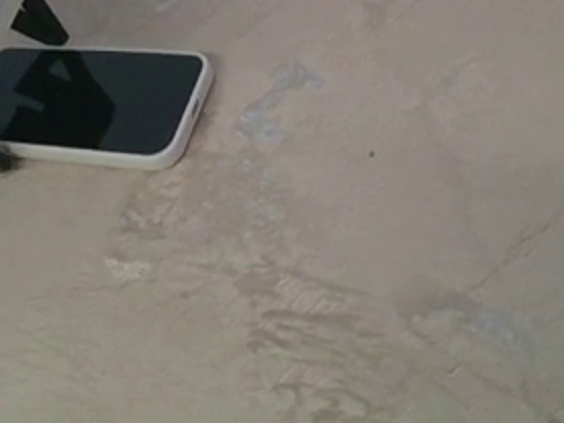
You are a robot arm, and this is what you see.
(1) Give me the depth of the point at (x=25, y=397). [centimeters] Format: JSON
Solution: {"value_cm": 36.3}
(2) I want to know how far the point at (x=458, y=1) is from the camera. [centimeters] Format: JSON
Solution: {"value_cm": 43.1}
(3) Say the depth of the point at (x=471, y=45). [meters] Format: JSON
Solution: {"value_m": 0.412}
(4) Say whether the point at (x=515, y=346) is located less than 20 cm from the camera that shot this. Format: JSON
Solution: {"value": false}
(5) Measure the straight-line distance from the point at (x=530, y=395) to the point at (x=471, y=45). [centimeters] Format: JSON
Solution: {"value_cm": 18.2}
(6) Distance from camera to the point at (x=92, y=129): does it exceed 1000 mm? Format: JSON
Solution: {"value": false}
